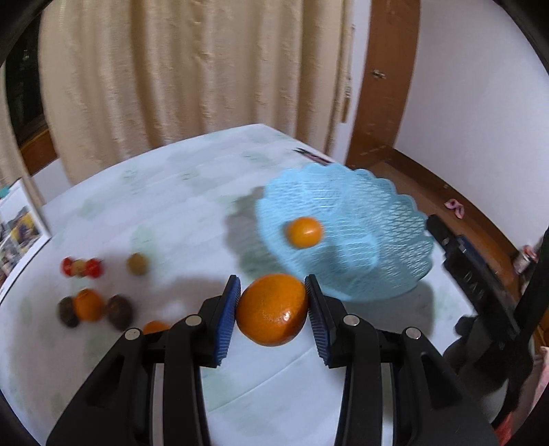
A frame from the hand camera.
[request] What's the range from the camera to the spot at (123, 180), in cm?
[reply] Its depth is about 35.0 centimeters.
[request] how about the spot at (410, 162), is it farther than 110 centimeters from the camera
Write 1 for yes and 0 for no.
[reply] 1
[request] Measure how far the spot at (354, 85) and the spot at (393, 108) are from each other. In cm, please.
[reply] Just about 80.7 centimeters.
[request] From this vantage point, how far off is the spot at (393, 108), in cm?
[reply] Looks like 154.3 centimeters.
